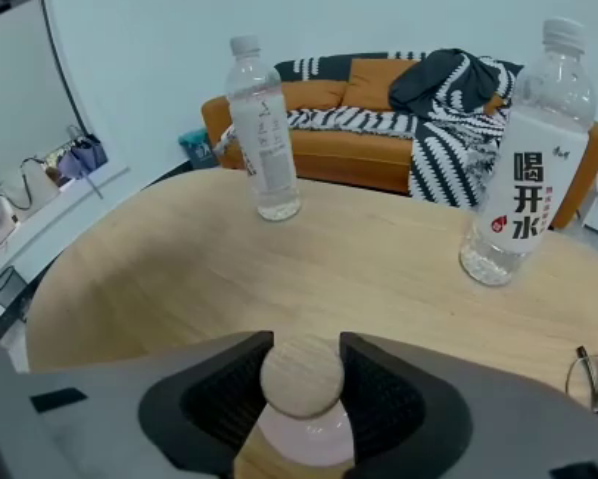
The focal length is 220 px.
Is pixel column 308, row 99 located more distant from the camera compared to pixel column 198, row 81? True or false?
False
the camera and pixel column 206, row 264 less than 6 inches apart? True or false?
False
Report the depth value at pixel column 229, row 152. Give it in inches. No need to be exact.
Approx. 44 inches
Has pixel column 283, row 80 got more than 30 inches of space between it and the camera? True or false?
True
how far away is pixel column 304, row 137 from the camera in this shot
Give it in inches. No need to be exact.
Approx. 35 inches
Camera-to-pixel column 382, row 201 range (inches)? No need to be exact.
Approx. 13 inches
